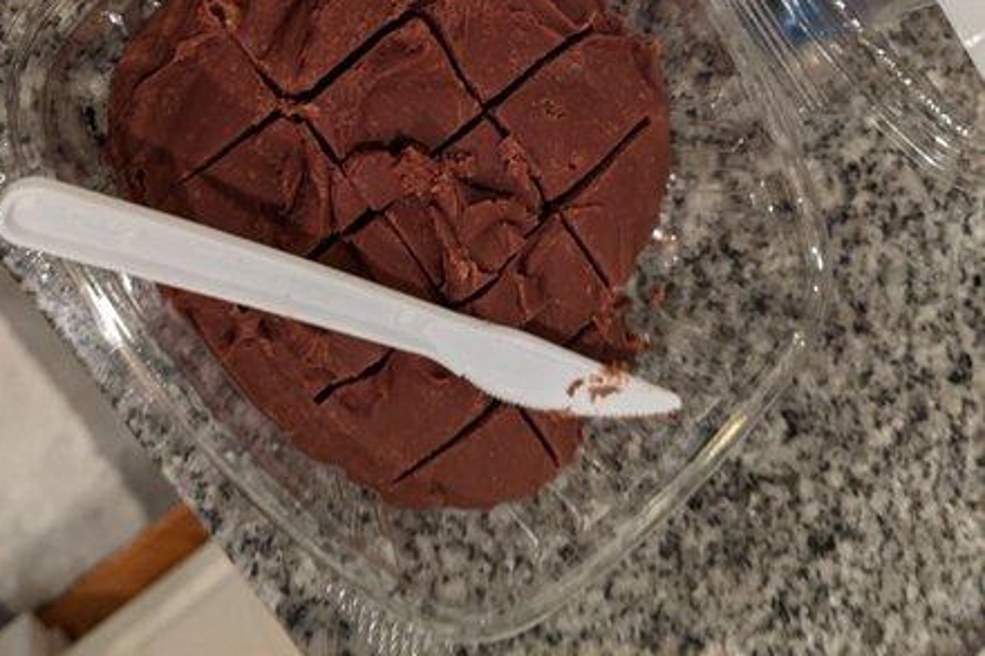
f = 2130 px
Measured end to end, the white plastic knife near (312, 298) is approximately 16.7 cm.
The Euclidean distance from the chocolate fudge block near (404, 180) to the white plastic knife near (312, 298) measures 3.7 cm.
